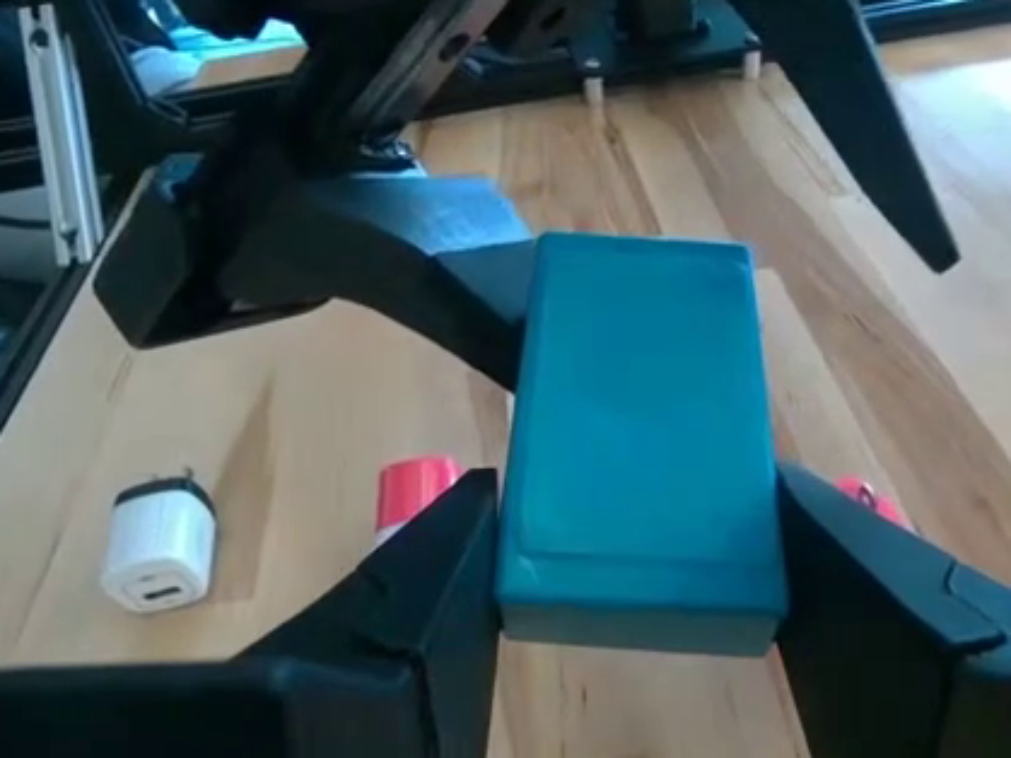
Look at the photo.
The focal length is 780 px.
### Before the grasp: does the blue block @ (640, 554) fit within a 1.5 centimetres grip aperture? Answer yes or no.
no

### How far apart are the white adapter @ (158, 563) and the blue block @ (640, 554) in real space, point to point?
approx. 22 centimetres

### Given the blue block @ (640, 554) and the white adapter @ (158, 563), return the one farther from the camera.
the white adapter

